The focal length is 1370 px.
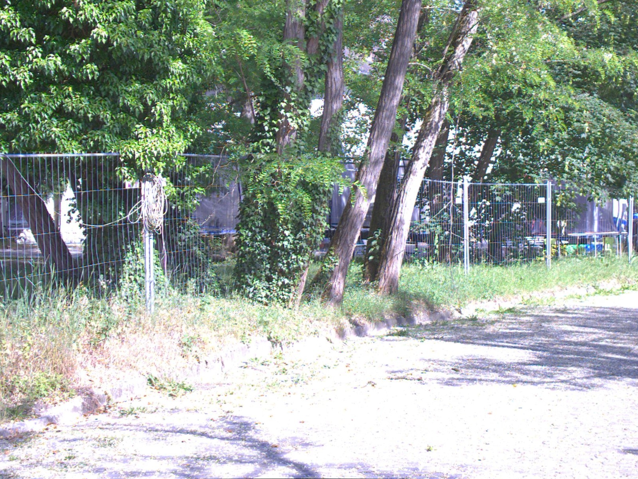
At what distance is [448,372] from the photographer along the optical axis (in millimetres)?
13002

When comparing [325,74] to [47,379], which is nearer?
[47,379]

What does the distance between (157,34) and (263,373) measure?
11.4 feet

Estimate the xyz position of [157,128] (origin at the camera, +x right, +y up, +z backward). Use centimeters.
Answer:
(-162, 111, -1368)

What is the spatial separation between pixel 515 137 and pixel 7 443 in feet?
62.9

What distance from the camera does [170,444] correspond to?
9.07m

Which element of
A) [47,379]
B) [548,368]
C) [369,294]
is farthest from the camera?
[369,294]

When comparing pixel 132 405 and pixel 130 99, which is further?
pixel 130 99

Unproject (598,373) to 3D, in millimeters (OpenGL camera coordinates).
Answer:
(2610, -1247, -12819)

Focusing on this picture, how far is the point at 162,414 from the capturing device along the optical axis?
412 inches

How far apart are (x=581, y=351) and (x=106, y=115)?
572 centimetres

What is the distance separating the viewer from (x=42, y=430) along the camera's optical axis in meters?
9.96

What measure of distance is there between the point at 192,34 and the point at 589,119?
50.2ft

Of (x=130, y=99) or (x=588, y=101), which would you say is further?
(x=588, y=101)

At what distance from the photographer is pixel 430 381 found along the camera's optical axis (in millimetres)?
12261

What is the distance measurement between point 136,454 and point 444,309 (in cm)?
1129

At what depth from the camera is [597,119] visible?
87.2 feet

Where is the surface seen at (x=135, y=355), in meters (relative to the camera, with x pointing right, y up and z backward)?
(-1.63, -1.02, -12.13)

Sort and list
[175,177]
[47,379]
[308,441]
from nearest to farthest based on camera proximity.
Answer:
[308,441] → [47,379] → [175,177]

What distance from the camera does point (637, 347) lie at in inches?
604

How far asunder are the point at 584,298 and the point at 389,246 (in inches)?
203

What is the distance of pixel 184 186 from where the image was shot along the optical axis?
16030 millimetres

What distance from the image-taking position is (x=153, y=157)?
1348 centimetres
